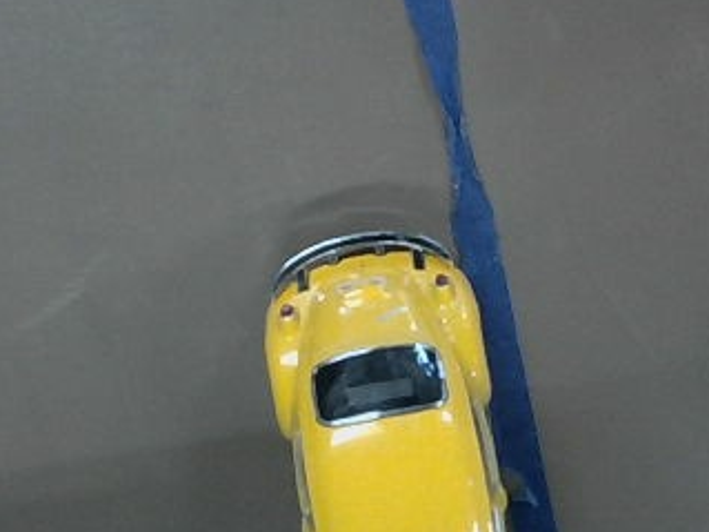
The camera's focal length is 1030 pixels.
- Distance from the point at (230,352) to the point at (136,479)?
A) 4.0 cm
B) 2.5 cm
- A)
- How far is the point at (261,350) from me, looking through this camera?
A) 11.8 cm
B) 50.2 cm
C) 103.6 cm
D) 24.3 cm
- D)
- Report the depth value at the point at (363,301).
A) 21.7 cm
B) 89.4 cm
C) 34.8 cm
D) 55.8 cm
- A)
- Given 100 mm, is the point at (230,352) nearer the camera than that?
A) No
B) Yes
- A)
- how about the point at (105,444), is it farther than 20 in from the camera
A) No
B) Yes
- A)
